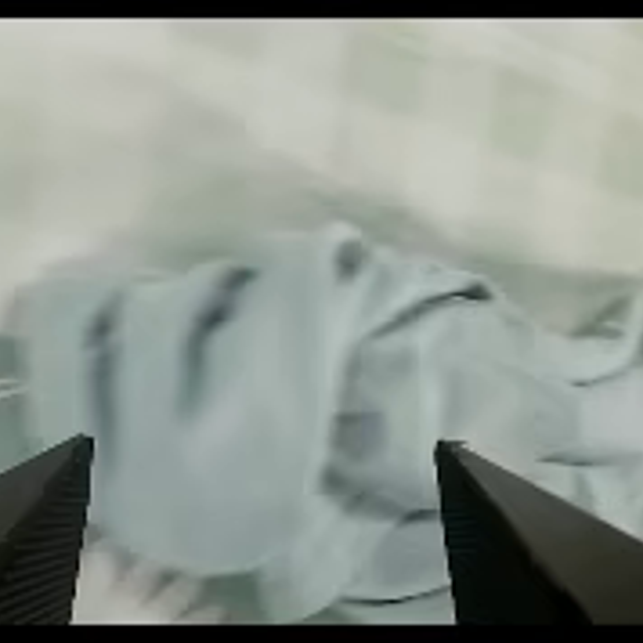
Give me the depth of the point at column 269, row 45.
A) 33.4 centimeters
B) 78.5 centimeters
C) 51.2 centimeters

A) 33.4 centimeters

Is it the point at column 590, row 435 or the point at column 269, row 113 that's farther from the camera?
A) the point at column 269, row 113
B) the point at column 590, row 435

B) the point at column 590, row 435

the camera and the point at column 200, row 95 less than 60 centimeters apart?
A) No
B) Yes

B) Yes

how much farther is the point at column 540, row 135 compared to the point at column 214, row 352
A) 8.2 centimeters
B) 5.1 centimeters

A) 8.2 centimeters

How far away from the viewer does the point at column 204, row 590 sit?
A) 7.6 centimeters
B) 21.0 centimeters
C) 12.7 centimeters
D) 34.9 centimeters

D) 34.9 centimeters

